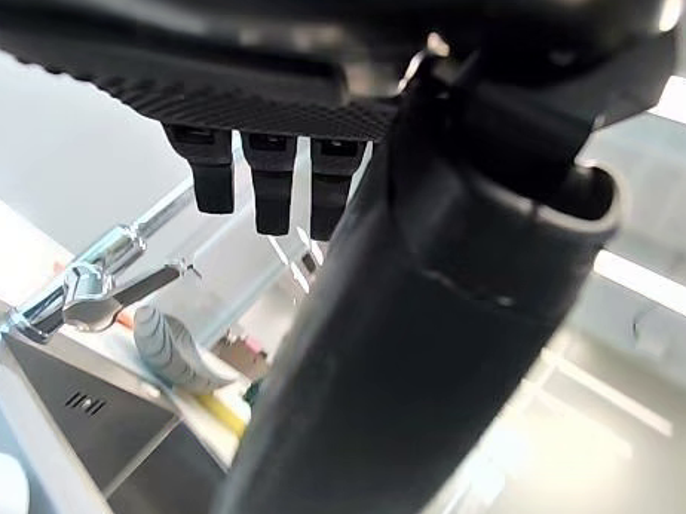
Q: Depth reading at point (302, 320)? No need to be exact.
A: Around 7 centimetres.
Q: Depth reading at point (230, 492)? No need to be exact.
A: Around 9 centimetres.
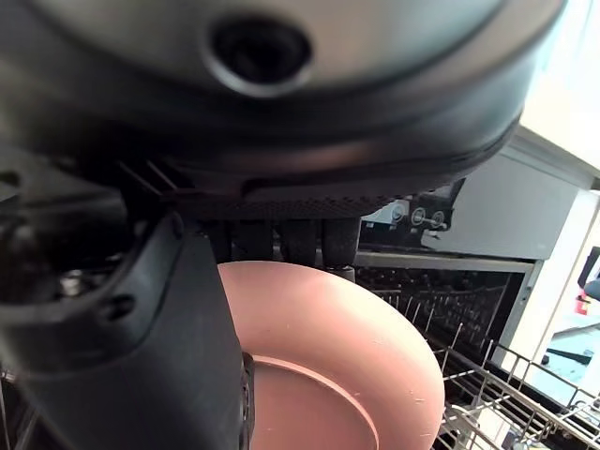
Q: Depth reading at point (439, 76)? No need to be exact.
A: Around 4 centimetres.
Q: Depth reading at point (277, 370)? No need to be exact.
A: Around 13 centimetres.
